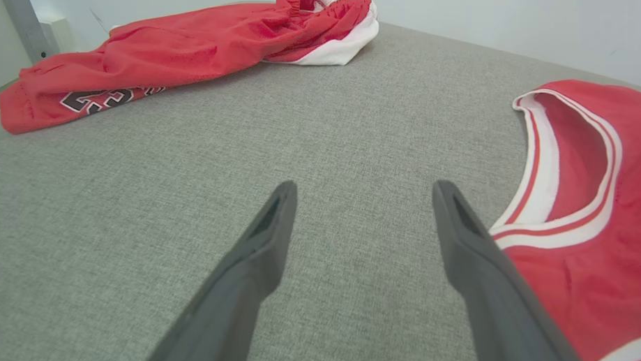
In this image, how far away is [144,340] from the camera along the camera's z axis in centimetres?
15.8

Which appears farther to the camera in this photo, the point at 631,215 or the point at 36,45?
the point at 36,45

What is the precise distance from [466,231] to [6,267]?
0.222m

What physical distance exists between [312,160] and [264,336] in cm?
10.8

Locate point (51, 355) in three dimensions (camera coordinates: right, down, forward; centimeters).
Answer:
(-11.9, 7.7, 15.7)

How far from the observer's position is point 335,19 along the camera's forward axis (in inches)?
12.25

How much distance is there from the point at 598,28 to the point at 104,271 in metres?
0.712

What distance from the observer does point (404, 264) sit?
174mm

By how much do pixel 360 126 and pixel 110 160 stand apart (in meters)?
0.163

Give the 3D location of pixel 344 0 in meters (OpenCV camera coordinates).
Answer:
(0.024, -0.176, 0.327)

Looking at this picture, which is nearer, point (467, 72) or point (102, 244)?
point (102, 244)

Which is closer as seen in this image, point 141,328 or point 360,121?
point 141,328

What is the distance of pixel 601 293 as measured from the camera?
141mm

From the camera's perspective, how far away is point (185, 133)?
0.782ft

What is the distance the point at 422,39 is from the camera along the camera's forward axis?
39.8 centimetres

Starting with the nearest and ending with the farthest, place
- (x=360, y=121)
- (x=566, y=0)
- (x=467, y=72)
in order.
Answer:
(x=360, y=121) → (x=467, y=72) → (x=566, y=0)

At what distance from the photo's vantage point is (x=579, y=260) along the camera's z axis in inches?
6.18

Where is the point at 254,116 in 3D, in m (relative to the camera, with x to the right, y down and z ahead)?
(-0.047, -0.046, 0.251)

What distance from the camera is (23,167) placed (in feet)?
0.730

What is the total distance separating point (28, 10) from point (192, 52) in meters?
0.726

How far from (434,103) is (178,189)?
0.658 feet

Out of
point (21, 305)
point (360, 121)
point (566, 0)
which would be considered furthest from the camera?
point (566, 0)

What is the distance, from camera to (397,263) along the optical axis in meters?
0.174
